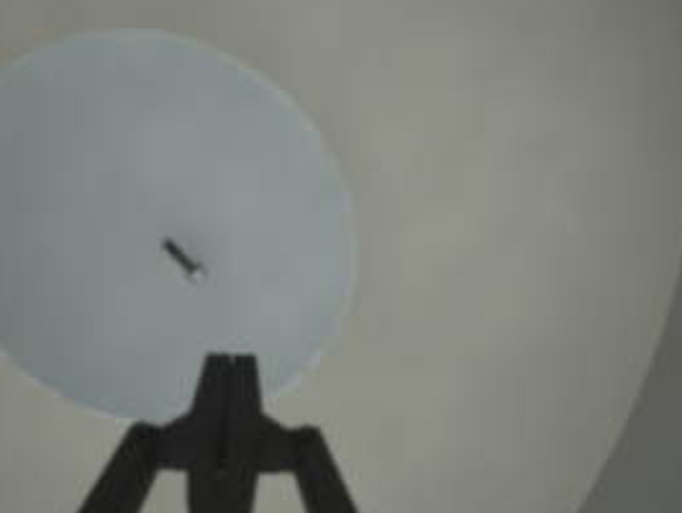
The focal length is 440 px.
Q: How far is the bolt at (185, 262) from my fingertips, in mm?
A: 94mm
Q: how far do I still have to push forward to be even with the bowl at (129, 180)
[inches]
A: 3.7in
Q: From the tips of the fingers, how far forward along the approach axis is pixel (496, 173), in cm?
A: 10.1cm
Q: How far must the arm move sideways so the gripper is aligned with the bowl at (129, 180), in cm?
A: left 5.6cm
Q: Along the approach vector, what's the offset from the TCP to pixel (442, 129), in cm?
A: 9.9cm
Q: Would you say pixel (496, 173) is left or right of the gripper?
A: right
